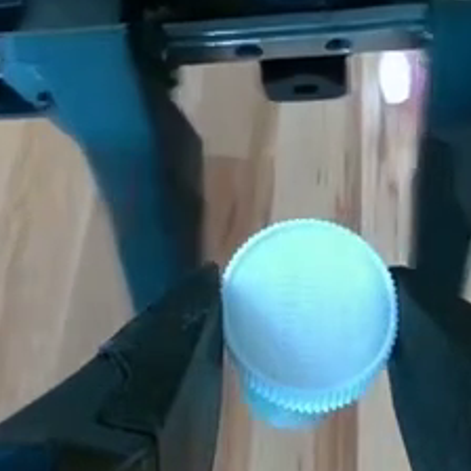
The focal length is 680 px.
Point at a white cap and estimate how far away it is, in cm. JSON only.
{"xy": [305, 289], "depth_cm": 9.9}
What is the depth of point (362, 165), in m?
0.347
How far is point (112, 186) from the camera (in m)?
0.150
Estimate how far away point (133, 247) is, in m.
0.159
